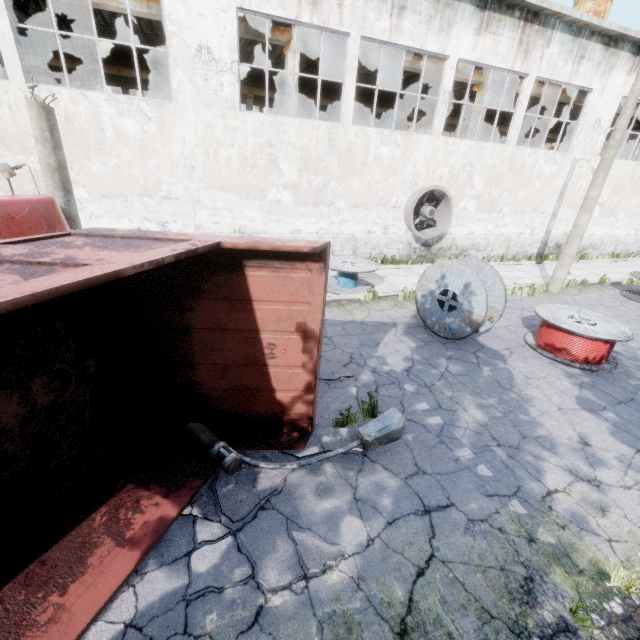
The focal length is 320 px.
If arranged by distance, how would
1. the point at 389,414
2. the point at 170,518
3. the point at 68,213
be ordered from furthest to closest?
the point at 68,213
the point at 389,414
the point at 170,518

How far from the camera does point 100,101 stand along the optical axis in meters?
9.43

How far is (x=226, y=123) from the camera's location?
35.0ft

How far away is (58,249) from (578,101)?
1005 inches

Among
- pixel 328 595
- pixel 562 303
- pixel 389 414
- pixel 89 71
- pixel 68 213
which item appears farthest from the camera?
pixel 89 71

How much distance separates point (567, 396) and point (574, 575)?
403cm

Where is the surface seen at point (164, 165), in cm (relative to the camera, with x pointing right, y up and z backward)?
(-516, 512, -1061)

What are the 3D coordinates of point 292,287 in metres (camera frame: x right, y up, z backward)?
(-0.35, 0.41, -4.03)

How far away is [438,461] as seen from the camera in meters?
4.93

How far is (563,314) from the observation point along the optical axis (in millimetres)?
8492

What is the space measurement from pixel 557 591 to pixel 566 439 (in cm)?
283

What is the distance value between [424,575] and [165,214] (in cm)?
1205

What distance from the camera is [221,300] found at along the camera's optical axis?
4.04m

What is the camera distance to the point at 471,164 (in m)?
14.3

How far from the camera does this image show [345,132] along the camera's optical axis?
1200 centimetres

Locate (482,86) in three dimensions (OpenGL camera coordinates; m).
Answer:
(8.14, 11.70, -16.03)

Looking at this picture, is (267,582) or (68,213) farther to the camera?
(68,213)

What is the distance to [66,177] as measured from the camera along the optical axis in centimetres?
632

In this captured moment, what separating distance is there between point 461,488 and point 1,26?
14676 millimetres

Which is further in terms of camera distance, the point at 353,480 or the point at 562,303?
the point at 562,303

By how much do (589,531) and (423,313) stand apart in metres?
5.74

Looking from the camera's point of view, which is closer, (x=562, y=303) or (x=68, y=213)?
(x=68, y=213)

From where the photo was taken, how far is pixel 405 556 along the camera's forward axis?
3674mm
